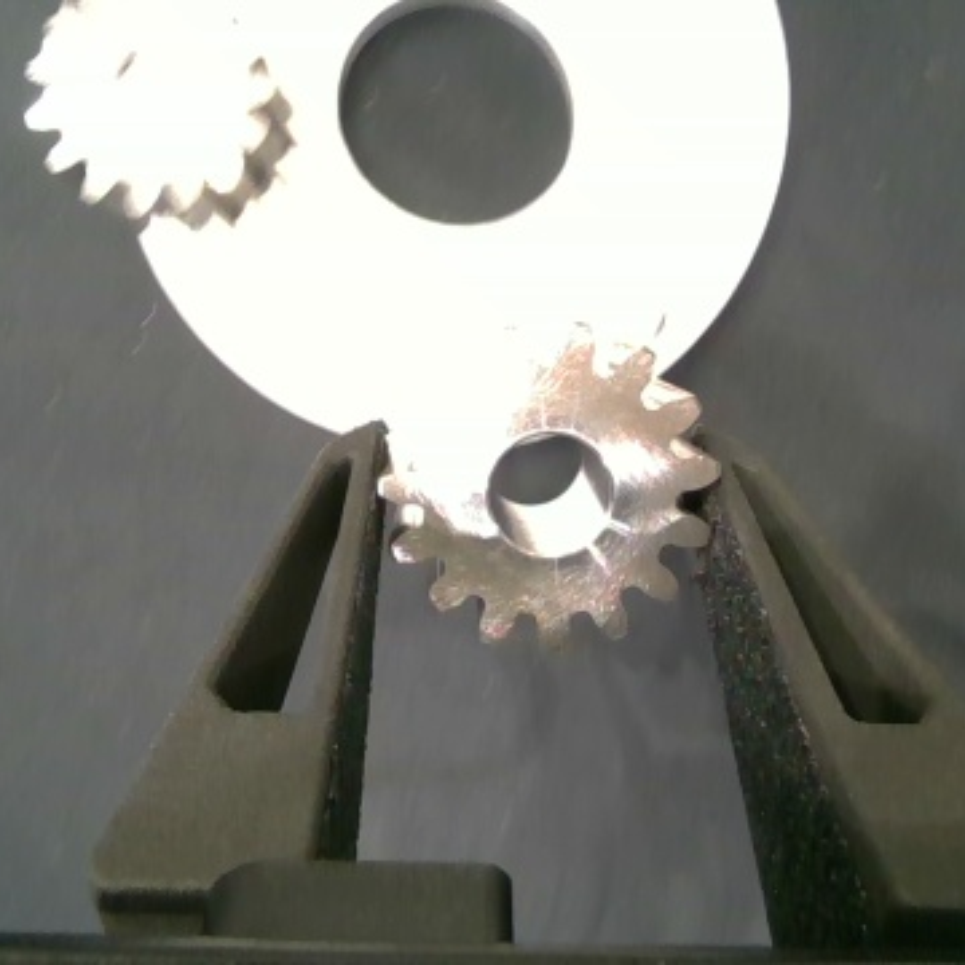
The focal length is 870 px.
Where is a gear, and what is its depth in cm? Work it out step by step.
Pixel: (548, 558)
Edge pixels: (441, 568), (681, 437)
Size in the image = √((681 - 441)² + (568 - 437)²) = 273 px
Actual size ≈ 3.3 cm
Depth = focal length × actual size / size in the image = 870 × 3.3 / 273 = 10.5 cm
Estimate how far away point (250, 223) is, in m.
0.182
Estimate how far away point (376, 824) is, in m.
0.198
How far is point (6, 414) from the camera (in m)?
0.188
